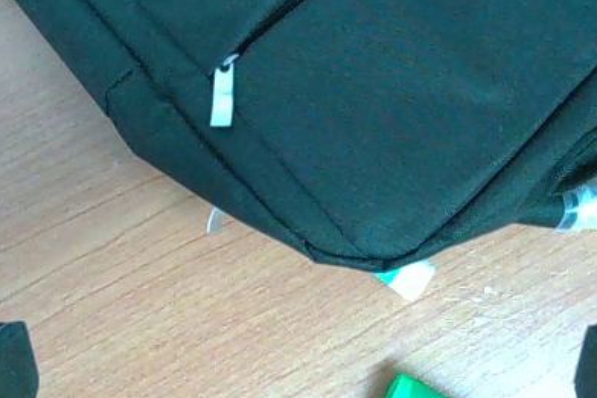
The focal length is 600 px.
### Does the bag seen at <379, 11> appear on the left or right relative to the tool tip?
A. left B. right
B

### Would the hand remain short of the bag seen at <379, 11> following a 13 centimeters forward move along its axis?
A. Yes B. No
A

